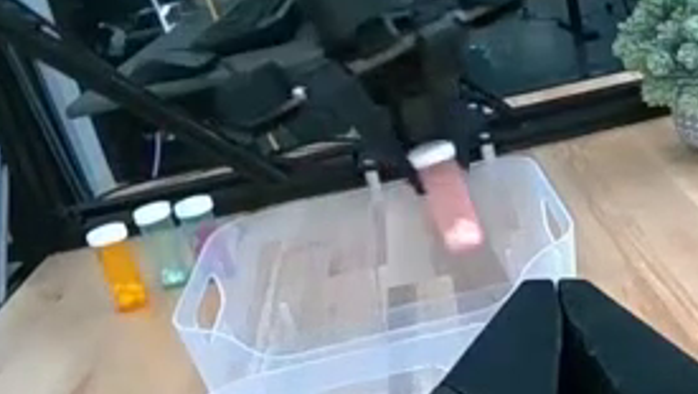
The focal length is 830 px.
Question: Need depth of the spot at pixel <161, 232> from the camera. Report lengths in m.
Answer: Roughly 0.627 meters.

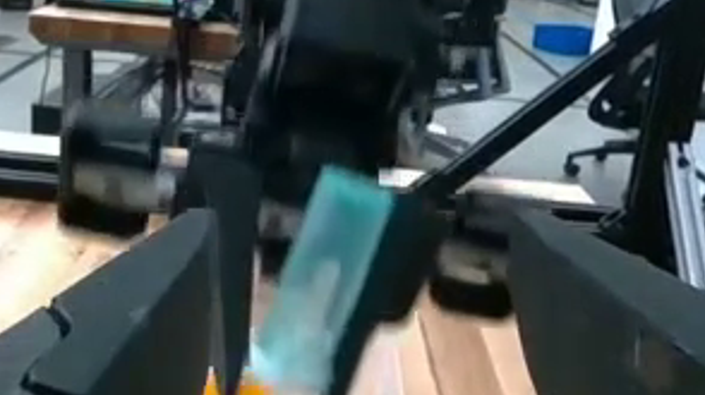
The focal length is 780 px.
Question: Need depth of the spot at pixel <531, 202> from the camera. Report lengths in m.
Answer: Roughly 0.832 meters.

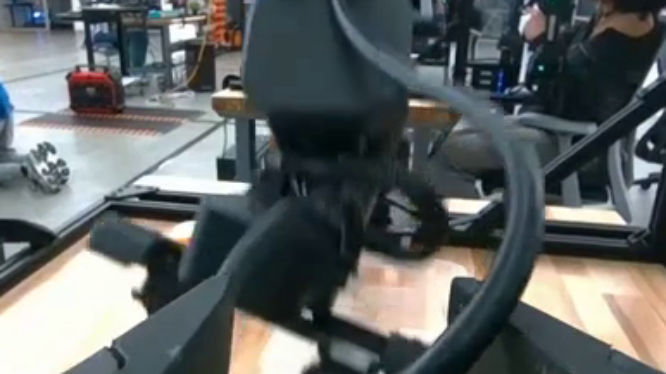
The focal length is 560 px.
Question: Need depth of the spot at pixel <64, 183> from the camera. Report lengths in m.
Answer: Roughly 3.446 meters.

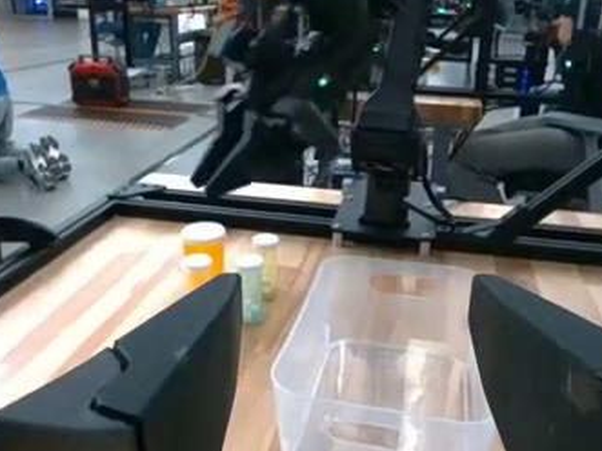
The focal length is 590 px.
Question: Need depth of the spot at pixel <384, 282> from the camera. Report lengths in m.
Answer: Roughly 0.663 meters.

